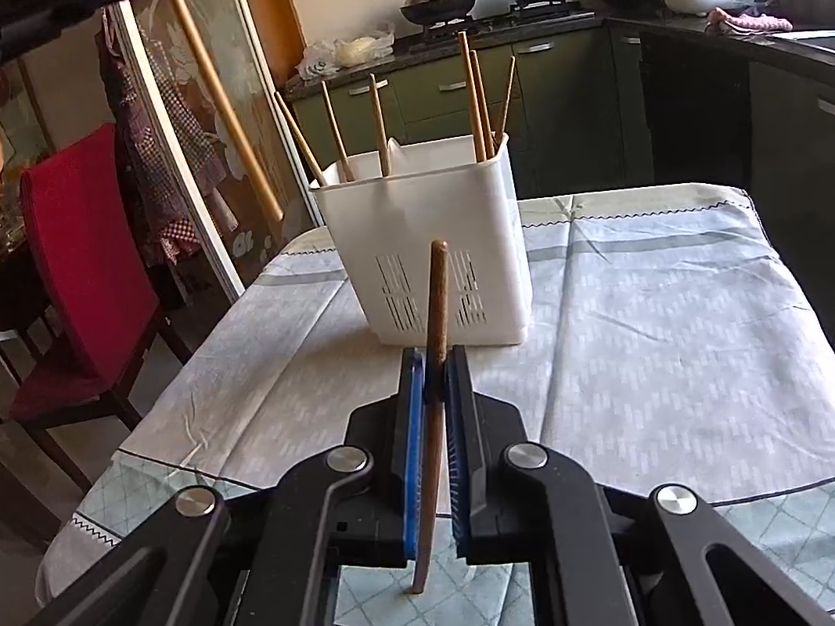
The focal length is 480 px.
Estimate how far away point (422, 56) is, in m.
1.70
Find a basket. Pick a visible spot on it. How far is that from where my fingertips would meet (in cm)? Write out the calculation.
Where the fingertips would meet: pixel (429, 382), depth ≈ 12.9 cm
Basket: pixel (383, 225), depth ≈ 34.4 cm
Forward = object depth - fingertip depth = 34.4 - 12.9 = 21.5 cm
Right of the fingertips ≈ -3.1 cm
Down from the fingertips ≈ -5.4 cm
Total distance = sqrt(forward^2 + right^2 + down^2) = sqrt(21.5^2 + (-3.1)^2 + (-5.4)^2) = 22.4 cm
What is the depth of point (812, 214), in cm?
77.2
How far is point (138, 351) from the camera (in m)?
1.16
